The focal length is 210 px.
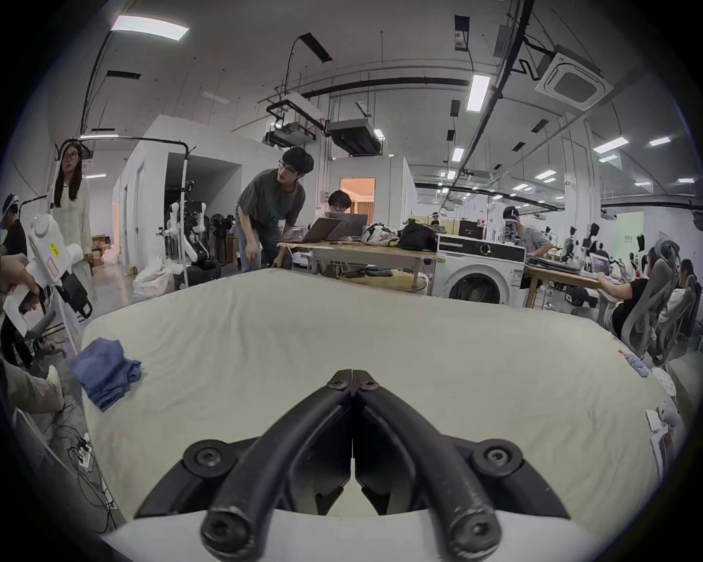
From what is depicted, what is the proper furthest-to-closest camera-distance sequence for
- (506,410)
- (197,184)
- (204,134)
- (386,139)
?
(386,139) > (197,184) > (204,134) > (506,410)

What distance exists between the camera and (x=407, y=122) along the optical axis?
238.47 inches

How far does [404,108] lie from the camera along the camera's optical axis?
16.941 ft

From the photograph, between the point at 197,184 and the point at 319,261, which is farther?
the point at 197,184

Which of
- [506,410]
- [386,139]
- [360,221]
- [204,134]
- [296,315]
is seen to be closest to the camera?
[506,410]

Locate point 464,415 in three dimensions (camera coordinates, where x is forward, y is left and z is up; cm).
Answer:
(27.2, -19.1, -22.8)

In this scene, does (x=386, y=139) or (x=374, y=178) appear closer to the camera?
(x=374, y=178)

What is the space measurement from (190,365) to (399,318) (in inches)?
24.21

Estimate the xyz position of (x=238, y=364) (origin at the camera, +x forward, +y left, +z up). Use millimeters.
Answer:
(376, 238, -176)

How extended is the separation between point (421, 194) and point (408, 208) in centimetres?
153.1

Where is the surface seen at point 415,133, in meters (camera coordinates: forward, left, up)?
(6.693, -2.537, 5.899)

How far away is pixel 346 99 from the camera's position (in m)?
4.767

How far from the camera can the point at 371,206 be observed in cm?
642.3

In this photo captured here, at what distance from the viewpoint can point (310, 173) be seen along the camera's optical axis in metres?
5.611

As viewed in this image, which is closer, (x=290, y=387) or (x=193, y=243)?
(x=290, y=387)

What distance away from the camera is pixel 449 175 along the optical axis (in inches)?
277.86

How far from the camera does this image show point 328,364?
0.420 m

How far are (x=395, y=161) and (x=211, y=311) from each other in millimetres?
6410

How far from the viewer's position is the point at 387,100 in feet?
15.512

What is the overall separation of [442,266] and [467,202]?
784.3cm

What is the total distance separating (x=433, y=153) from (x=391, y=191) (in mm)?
3496

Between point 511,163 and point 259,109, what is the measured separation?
9005 millimetres

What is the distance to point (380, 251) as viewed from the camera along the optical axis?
116.9 centimetres
